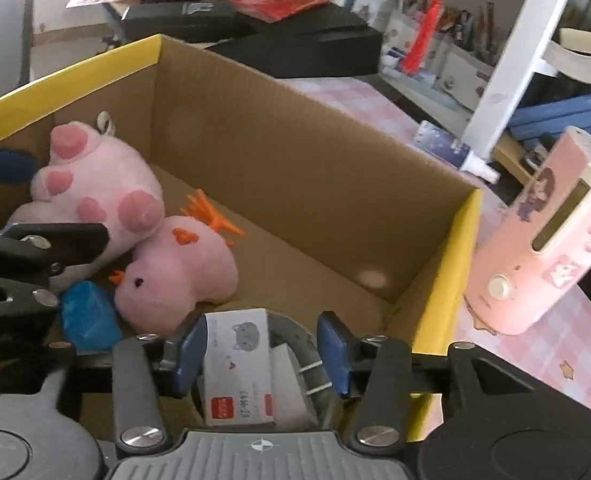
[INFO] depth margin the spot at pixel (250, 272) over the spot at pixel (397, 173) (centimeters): 5.3
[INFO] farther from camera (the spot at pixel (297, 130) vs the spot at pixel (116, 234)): spot at pixel (297, 130)
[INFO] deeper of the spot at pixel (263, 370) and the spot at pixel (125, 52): spot at pixel (125, 52)
